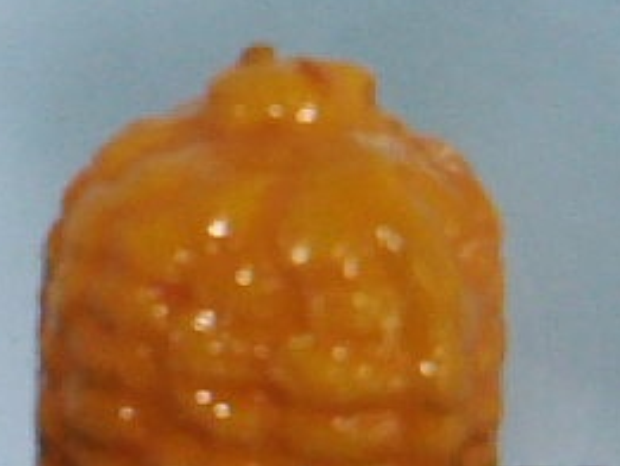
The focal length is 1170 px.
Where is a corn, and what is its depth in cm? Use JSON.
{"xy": [271, 393], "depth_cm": 9.1}
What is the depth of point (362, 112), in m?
0.101
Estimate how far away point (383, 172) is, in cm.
9.5
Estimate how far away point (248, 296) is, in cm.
9.0
